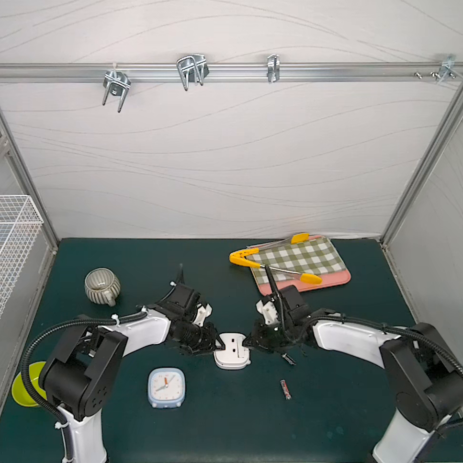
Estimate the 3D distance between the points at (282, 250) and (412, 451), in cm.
72.5
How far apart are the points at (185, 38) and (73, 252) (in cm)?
75.1
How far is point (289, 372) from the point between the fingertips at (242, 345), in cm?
14.6
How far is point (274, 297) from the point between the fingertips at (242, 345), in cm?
20.8
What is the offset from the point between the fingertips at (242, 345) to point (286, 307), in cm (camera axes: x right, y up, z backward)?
7.8, 11.7, 16.2
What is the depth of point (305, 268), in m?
1.156
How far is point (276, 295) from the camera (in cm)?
78.1
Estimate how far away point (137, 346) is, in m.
0.616
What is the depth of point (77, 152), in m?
1.014
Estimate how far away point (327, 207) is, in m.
1.188
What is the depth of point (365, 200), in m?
1.155
